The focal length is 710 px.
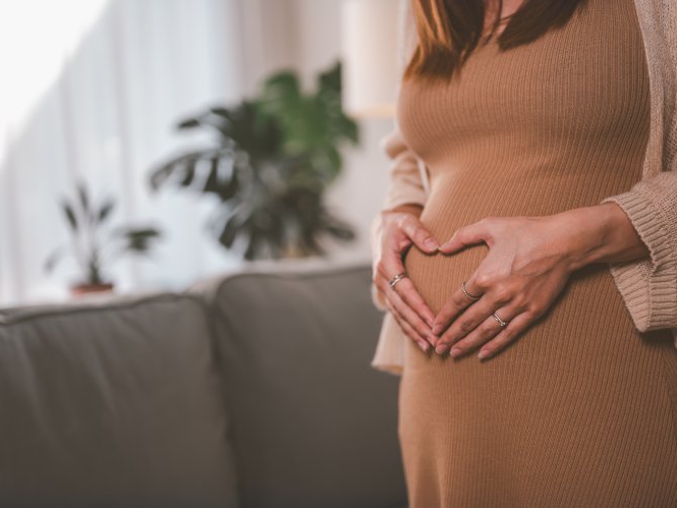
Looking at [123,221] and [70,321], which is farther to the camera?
[123,221]

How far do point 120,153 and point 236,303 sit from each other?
7.03 feet

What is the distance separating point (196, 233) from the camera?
3.45m

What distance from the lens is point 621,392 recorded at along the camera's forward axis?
28.3 inches

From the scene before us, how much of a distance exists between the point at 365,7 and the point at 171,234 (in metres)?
1.57

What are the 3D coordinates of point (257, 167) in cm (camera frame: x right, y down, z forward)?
(-34, -36, 294)

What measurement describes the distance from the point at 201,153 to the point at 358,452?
183 centimetres

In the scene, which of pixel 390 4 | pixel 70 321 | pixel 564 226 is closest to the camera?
pixel 564 226

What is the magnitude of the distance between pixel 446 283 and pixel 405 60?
0.40 m

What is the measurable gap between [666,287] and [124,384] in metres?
0.83

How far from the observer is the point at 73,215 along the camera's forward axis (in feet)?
7.56

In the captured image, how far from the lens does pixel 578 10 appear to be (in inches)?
31.7

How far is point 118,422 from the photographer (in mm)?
1127

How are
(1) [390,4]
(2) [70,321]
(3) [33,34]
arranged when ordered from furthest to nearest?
1. (3) [33,34]
2. (1) [390,4]
3. (2) [70,321]

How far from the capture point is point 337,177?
3.48 m

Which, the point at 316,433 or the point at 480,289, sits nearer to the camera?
the point at 480,289

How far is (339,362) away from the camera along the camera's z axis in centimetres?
135

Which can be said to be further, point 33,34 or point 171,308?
point 33,34

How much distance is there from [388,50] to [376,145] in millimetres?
1156

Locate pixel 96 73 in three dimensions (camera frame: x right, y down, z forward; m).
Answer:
(-1.09, -0.81, 3.17)

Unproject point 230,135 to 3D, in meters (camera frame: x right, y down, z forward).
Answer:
(-0.44, -0.48, 2.88)

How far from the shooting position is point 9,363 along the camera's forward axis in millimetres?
1070

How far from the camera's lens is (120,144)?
10.6ft
